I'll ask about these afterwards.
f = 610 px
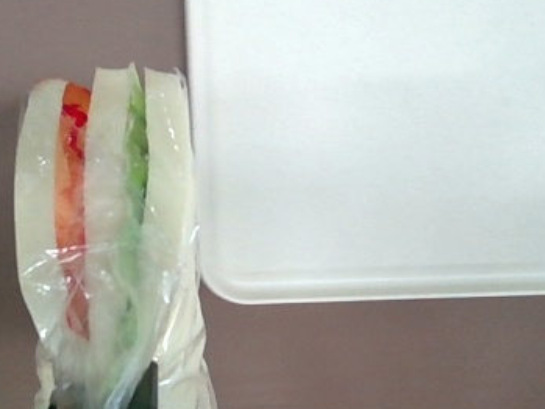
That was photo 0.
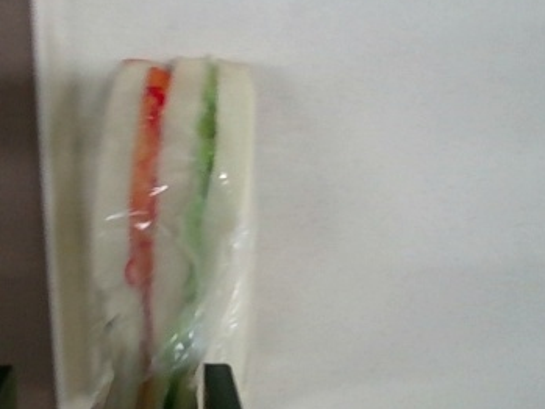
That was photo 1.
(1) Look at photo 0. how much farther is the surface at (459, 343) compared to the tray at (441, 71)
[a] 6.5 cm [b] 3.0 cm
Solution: a
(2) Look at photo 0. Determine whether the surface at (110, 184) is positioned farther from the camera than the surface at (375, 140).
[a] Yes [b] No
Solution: b
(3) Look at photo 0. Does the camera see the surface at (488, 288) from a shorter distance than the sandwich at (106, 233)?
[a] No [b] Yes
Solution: a
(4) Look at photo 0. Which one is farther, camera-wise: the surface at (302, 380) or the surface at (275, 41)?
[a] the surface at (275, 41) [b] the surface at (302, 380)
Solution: b
